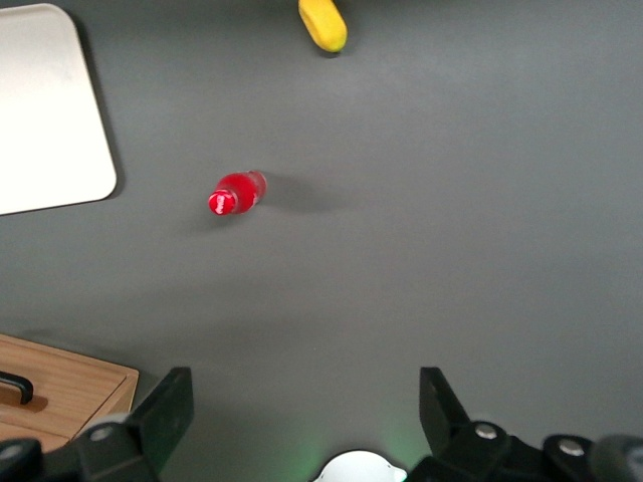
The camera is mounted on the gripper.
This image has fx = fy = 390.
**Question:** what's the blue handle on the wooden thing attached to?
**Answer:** the handle is black, not blue, and it's on the wooden front

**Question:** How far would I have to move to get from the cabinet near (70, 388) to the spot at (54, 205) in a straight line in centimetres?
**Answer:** 28.1 centimetres.

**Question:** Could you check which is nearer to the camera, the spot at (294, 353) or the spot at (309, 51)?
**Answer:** The spot at (309, 51).

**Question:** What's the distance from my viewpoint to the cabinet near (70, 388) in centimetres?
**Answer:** 58.1 centimetres.

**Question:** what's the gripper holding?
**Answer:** it isn't holding anything.

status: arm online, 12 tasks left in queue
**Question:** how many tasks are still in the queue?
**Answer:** there are 12 tasks left in the queue.

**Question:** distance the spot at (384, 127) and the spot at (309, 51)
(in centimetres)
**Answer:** 15.5 centimetres.

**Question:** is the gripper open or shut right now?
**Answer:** it's open, with a wide gap between the two fingers.

